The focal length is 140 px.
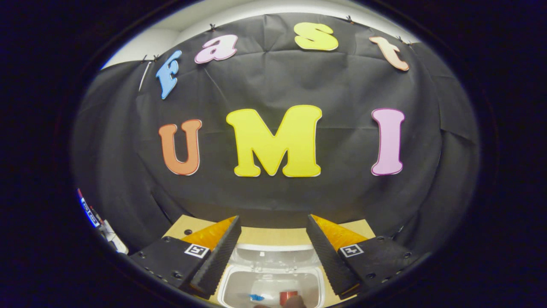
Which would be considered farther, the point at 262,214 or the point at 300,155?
the point at 262,214

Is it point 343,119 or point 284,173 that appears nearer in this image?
point 343,119

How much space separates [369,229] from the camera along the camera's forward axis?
1.662 ft

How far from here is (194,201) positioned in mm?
620

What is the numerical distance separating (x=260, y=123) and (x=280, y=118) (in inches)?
3.07

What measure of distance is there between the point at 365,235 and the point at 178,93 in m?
1.279

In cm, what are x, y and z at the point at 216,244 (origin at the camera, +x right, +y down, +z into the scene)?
(-4.6, 7.7, 8.0)

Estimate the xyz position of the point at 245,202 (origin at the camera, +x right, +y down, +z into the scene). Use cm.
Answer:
(-13.1, 22.9, 58.3)

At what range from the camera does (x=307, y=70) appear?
40.5cm

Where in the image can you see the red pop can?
(288, 295)

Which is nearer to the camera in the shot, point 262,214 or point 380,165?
point 380,165

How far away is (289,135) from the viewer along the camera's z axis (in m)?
0.479

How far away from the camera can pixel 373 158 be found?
0.431 meters

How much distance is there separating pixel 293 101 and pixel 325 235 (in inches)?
18.53

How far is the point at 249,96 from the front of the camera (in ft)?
1.512

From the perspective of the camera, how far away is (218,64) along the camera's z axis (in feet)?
1.379

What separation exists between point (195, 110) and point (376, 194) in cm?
94.7

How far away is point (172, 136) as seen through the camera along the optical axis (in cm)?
54.3
